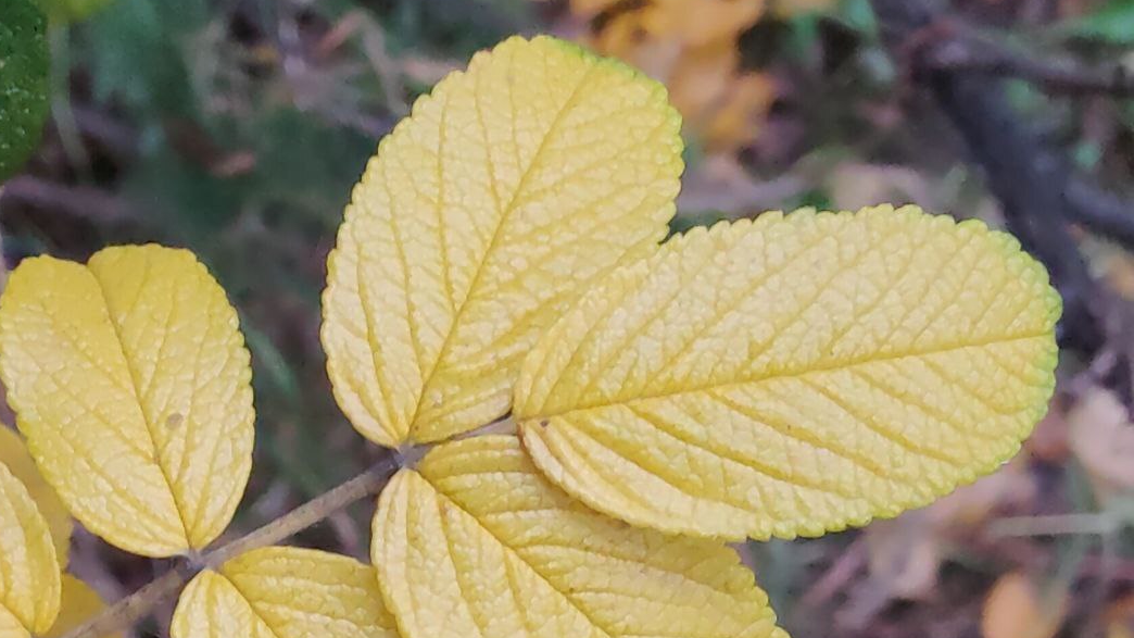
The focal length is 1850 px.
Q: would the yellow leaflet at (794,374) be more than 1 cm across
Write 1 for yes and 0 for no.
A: 1
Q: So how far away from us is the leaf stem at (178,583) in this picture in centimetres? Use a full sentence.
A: The estimated depth of the leaf stem at (178,583) from the camera is 15.8 cm.
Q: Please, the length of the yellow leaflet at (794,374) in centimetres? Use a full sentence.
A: Judging from the image, the yellow leaflet at (794,374) is about 4.2 cm long.
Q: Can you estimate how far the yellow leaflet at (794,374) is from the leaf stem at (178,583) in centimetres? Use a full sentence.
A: The actual distance between the leaf stem at (178,583) and the yellow leaflet at (794,374) is close to 5.4 cm.
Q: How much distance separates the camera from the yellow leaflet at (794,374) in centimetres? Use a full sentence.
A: From the lens, the yellow leaflet at (794,374) is about 14.5 cm away.
